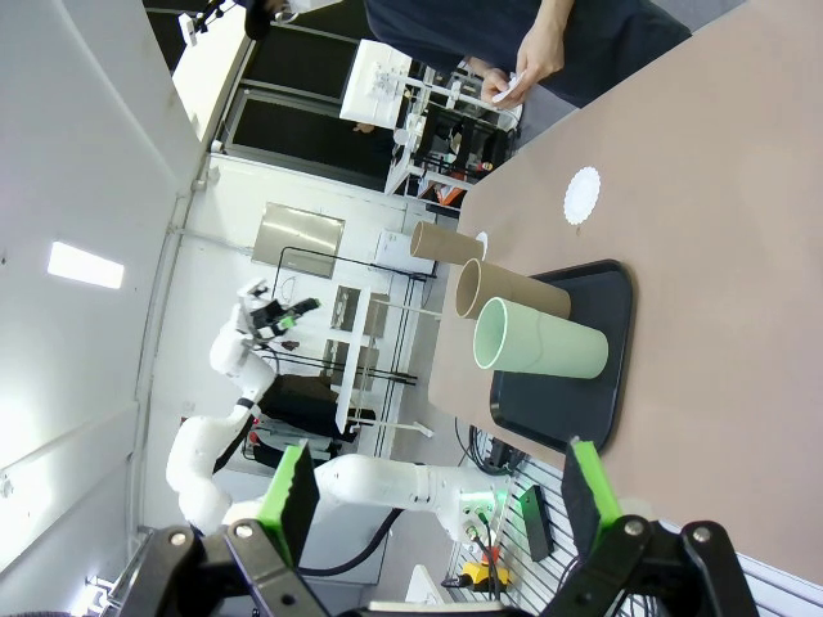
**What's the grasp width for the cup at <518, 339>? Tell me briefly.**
roughly 2.8 inches

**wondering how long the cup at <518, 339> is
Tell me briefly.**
Looks like 6.9 inches.

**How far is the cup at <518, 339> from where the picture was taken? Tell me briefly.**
20.1 inches or so.

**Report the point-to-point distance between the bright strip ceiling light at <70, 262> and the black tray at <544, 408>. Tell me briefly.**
roughly 106.0 inches

